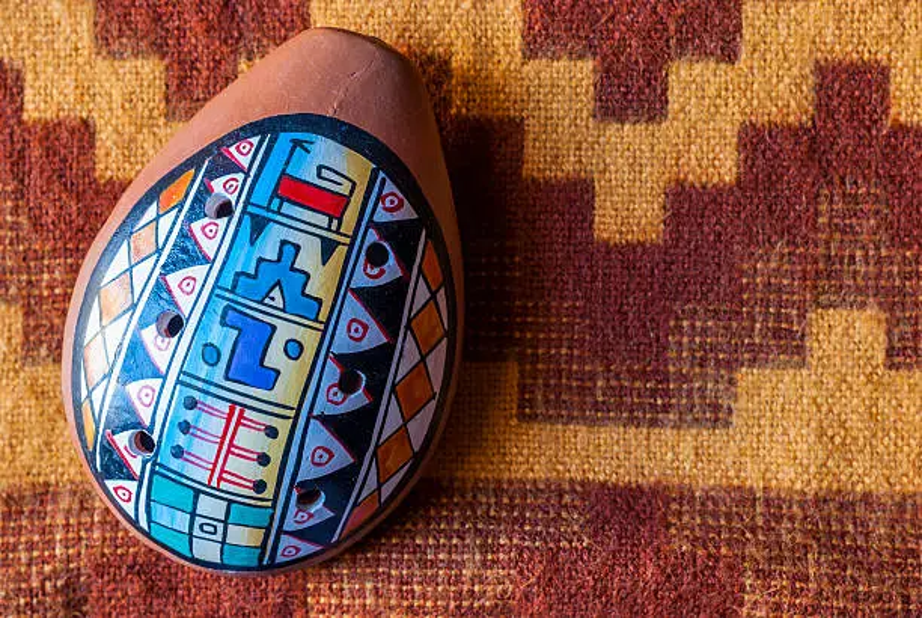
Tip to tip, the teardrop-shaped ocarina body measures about 90 mm.
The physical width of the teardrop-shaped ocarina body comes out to 63 mm.
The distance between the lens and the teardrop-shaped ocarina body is 212 mm.
